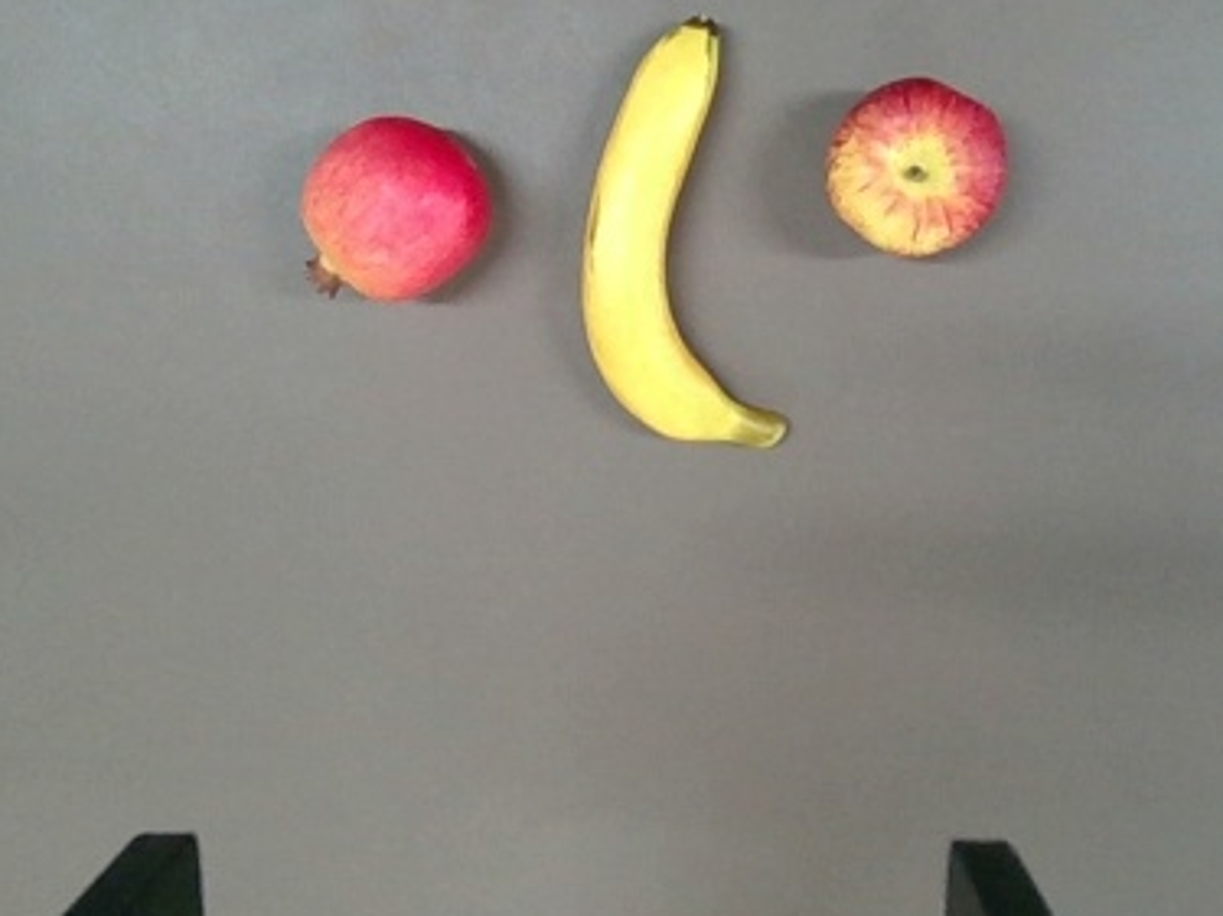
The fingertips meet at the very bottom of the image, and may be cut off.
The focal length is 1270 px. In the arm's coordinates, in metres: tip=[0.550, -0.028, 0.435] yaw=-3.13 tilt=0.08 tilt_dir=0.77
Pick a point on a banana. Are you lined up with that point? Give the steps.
Banana: pixel (647, 363)
Spot straight below the gripper: (682, 434)
Error right in the picture ~ -0.016 m
Error up in the picture ~ 0.034 m
Picture right, in the arm's axes = (cos(yaw), sin(yaw)) = (cos(-3.13), sin(-3.13)) = (-1.000, -0.012)
Picture up, in the arm's axes = (-sin(yaw), cos(yaw)) = (0.012, -1.000)
Move = error right * picture right + error up * picture up = -0.016 * (-1.000, -0.012) + 0.034 * (0.012, -1.000) = (0.016, -0.034) m
Target = tip + move = (0.550, -0.028) + (0.016, -0.034) = (0.566, -0.062) m
Distance to move = sqrt(0.016**2 + (-0.034)**2) = 0.038 m
Lined up (within 0.02 m)? 0.038 >= 0.02, so no
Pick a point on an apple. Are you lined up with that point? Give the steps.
Apple: pixel (914, 171)
Spot straight below the gripper: (682, 434)
Error right in the picture ~ 0.096 m
Error up in the picture ~ 0.113 m
Picture right, in the arm's axes = (cos(yaw), sin(yaw)) = (cos(-3.13), sin(-3.13)) = (-1.000, -0.012)
Picture up, in the arm's axes = (-sin(yaw), cos(yaw)) = (0.012, -1.000)
Move = error right * picture right + error up * picture up = 0.096 * (-1.000, -0.012) + 0.113 * (0.012, -1.000) = (-0.095, -0.114) m
Target = tip + move = (0.550, -0.028) + (-0.095, -0.114) = (0.455, -0.142) m
Distance to move = sqrt((-0.095)**2 + (-0.114)**2) = 0.148 m
Lined up (within 0.02 m)? 0.148 >= 0.02, so no
